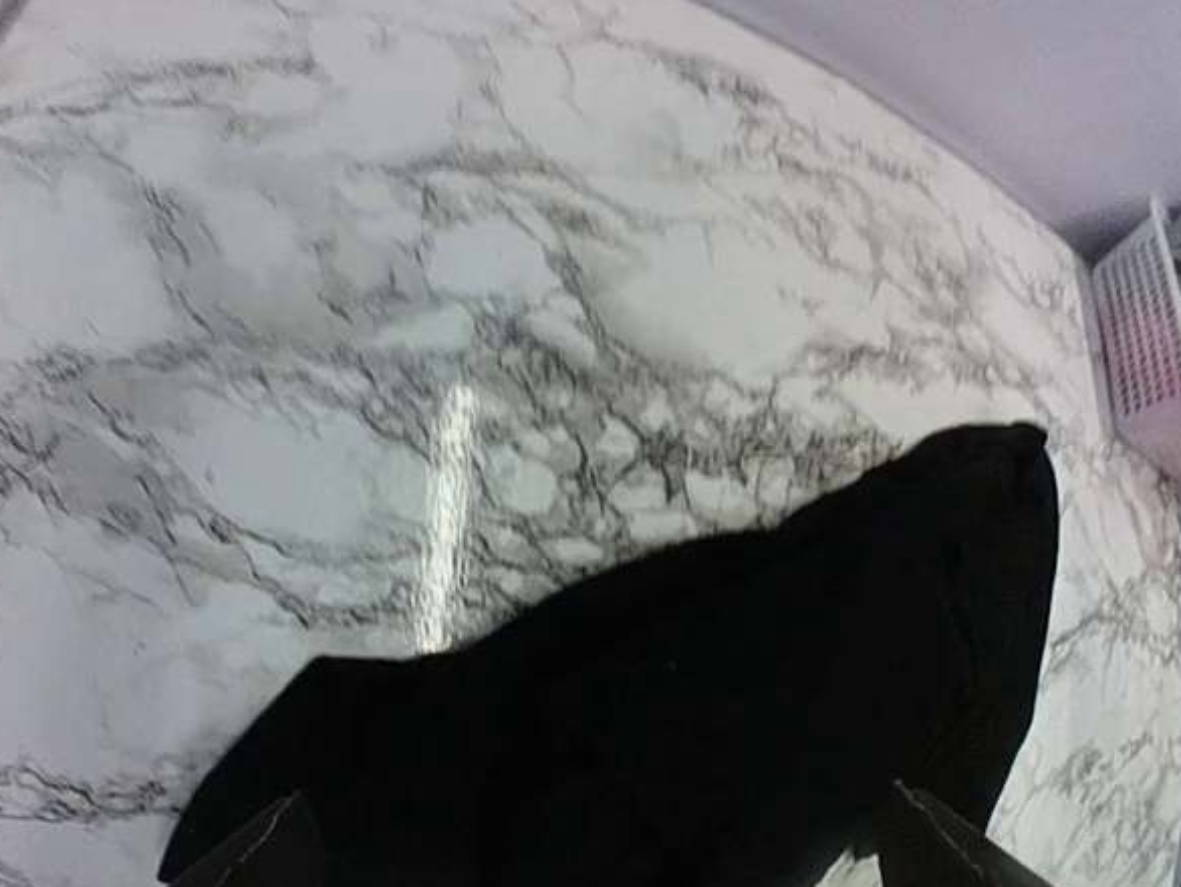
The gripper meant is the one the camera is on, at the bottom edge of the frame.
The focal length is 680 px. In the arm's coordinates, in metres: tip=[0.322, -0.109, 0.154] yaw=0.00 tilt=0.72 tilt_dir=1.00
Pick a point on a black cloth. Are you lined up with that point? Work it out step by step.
Black cloth: pixel (633, 775)
Where the gripper would land if it went straight down: (420, 704)
Gap right in the image ≈ 0.078 m
Gap up in the image ≈ -0.031 m
Image right, in the arm's axes = (cos(yaw), sin(yaw)) = (cos(0.00), sin(0.00)) = (1.000, 0.000)
Image up, in the arm's axes = (-sin(yaw), cos(yaw)) = (0.000, 1.000)
Move = gap right × image right + gap up × image up = 0.078 × (1.000, 0.000) + (-0.031) × (0.000, 1.000) = (0.078, -0.031) m
Goal = tip + move = (0.322, -0.109) + (0.078, -0.031) = (0.400, -0.140) m
Distance to move = √(0.078² + (-0.031)²) = 0.084 m
Lined up (within 0.02 m)? 0.084 ≥ 0.02, so no
